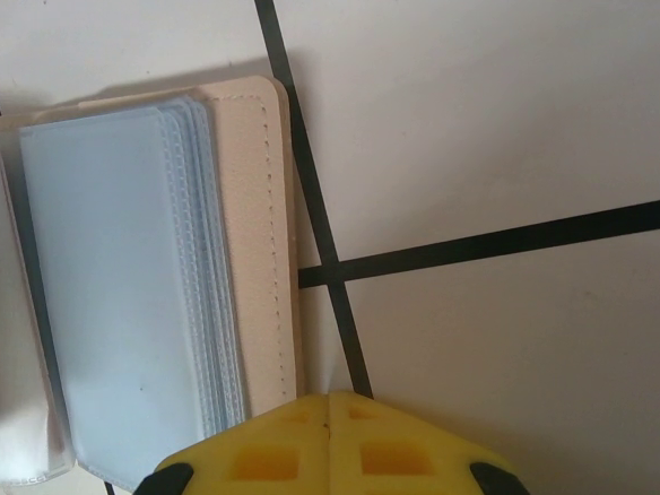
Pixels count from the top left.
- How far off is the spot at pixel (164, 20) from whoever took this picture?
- 9.5 centimeters
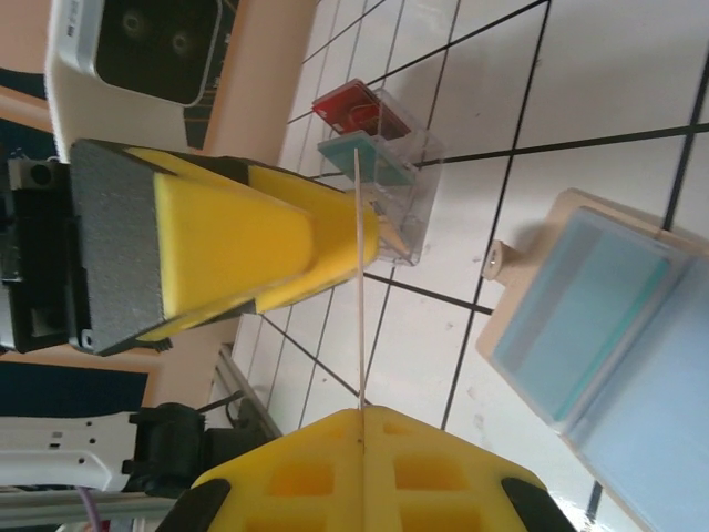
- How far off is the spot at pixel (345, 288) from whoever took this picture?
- 42.8 centimeters
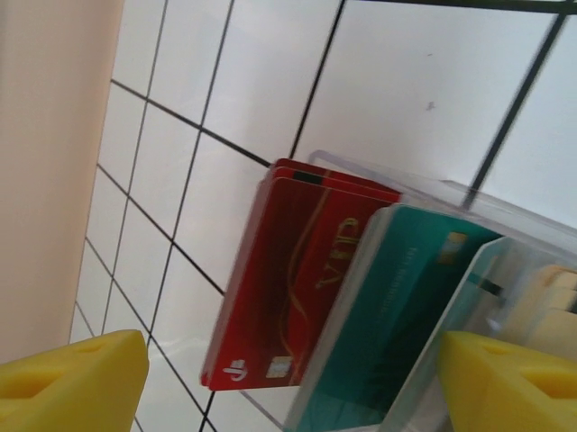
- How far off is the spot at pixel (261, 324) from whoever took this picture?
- 12.6 centimeters
